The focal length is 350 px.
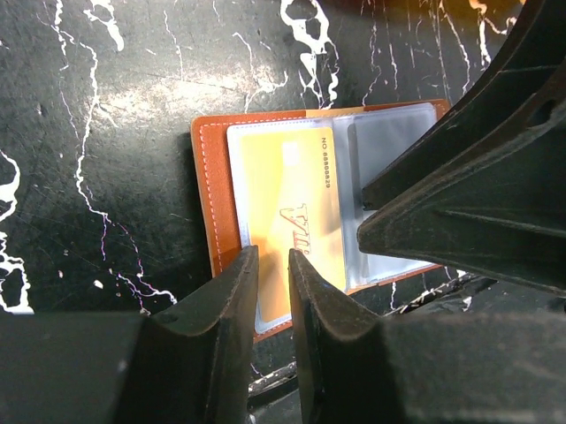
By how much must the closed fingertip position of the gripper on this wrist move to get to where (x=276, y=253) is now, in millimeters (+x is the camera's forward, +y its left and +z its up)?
(9, -2, 1)

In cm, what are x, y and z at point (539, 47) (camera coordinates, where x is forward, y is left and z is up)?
(13.2, -10.1, 6.4)

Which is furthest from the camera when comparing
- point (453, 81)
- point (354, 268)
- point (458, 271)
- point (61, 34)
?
point (458, 271)

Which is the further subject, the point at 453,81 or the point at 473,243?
the point at 453,81

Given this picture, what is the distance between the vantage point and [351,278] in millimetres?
187

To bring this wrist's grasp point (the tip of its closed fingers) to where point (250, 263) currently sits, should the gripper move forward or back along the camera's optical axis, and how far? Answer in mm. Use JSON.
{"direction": "back", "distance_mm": 28}

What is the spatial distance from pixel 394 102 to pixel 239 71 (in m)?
0.094

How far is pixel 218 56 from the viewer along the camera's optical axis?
15.9cm

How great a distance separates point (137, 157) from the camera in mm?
151

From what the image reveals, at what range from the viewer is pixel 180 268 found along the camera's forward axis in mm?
164

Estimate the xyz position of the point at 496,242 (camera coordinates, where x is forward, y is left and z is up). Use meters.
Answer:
(0.133, -0.085, -0.011)

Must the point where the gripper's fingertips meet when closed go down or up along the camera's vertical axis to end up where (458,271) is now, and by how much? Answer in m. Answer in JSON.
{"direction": "down", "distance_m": 0.021}

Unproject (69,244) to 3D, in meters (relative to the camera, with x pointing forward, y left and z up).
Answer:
(0.145, 0.087, -0.012)

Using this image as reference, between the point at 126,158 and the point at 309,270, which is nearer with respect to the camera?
the point at 309,270

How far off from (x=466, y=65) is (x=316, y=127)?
12.8 cm

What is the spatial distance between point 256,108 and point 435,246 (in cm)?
10.3

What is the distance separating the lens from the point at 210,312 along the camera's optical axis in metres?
0.079

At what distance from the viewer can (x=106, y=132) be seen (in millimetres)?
145

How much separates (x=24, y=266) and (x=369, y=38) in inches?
7.89

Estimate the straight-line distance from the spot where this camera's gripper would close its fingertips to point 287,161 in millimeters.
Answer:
44

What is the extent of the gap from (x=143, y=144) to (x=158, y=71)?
32mm

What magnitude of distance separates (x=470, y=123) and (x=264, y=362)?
15.7cm

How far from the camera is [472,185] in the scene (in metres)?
0.124

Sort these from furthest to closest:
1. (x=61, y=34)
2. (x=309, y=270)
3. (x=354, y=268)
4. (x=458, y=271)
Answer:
1. (x=458, y=271)
2. (x=354, y=268)
3. (x=61, y=34)
4. (x=309, y=270)

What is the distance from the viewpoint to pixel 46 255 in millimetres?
142

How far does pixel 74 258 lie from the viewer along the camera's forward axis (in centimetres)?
14.6
